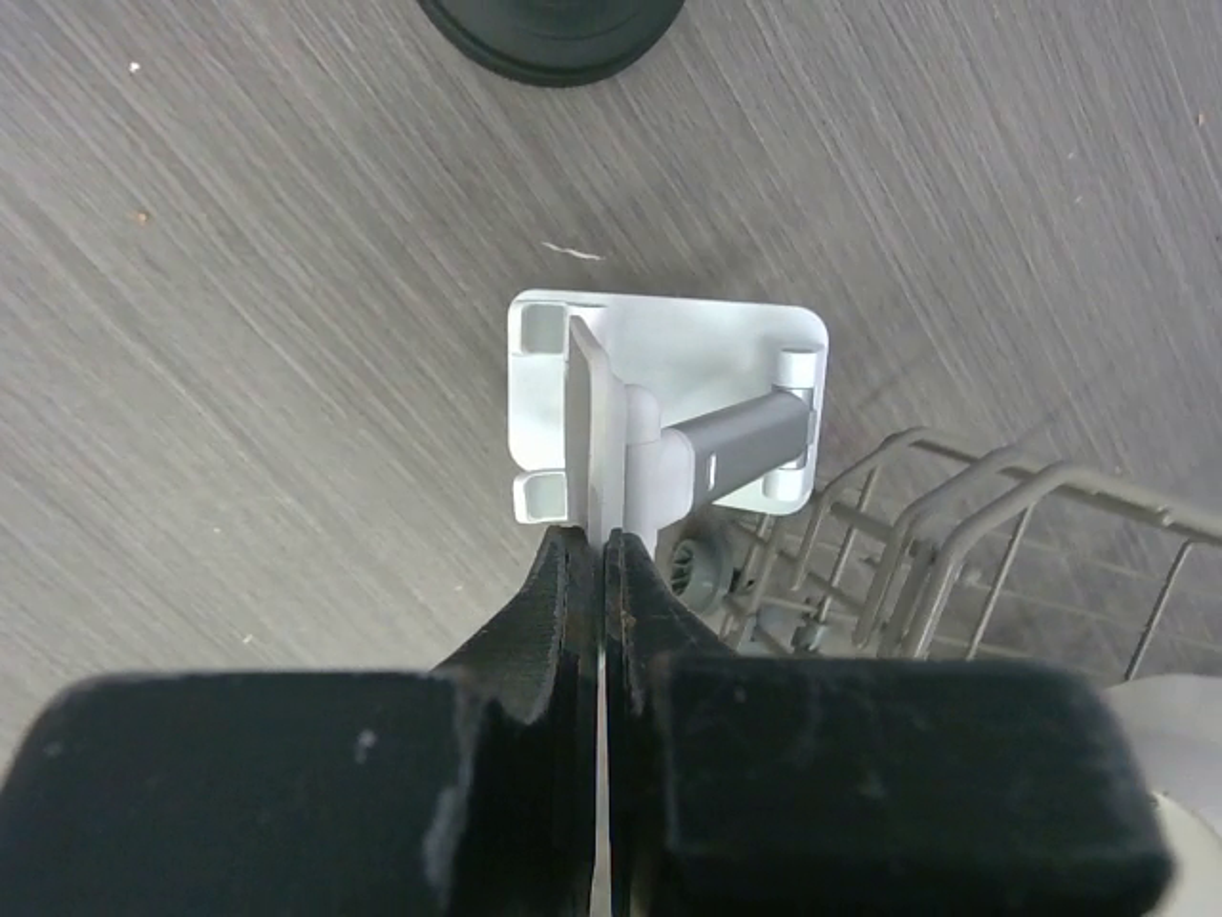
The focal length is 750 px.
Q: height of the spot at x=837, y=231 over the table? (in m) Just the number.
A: 0.000
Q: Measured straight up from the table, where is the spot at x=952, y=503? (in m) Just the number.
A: 0.136
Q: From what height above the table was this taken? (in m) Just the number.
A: 0.302
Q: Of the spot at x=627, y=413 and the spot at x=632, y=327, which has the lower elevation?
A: spot at x=632, y=327
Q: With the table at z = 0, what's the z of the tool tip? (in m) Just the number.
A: 0.165
